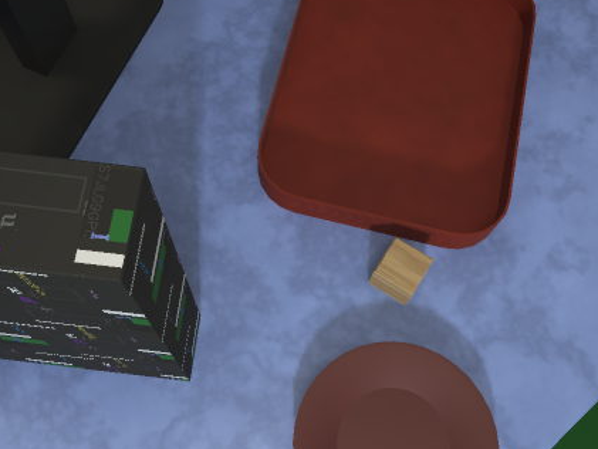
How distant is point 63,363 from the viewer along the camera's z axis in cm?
54.8

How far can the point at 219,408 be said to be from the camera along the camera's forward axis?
22.10 inches

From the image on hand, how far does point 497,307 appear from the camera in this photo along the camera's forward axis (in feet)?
1.963

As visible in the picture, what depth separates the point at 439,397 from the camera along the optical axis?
0.563 meters

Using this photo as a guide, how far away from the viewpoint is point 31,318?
1.298 ft

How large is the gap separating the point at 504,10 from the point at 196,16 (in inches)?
11.71

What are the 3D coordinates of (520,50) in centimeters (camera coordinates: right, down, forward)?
(21.0, -16.5, 68.3)

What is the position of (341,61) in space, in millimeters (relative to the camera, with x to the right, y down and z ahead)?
(40, -152, 670)

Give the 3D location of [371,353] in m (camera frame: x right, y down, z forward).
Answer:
(0.056, 0.100, 0.566)

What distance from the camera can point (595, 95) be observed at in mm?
672

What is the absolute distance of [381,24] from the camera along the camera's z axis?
0.686 meters

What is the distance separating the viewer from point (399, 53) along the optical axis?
67.6 cm

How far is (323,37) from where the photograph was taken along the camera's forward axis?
2.226 ft
